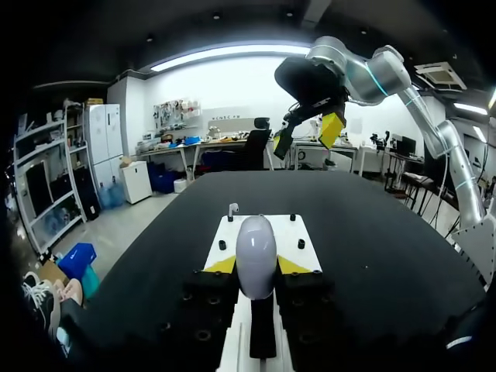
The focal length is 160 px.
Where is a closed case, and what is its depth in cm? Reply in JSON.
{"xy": [256, 254], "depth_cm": 8.1}
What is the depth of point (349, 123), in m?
2.58
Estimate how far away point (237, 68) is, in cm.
243.3
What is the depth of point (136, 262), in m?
0.20
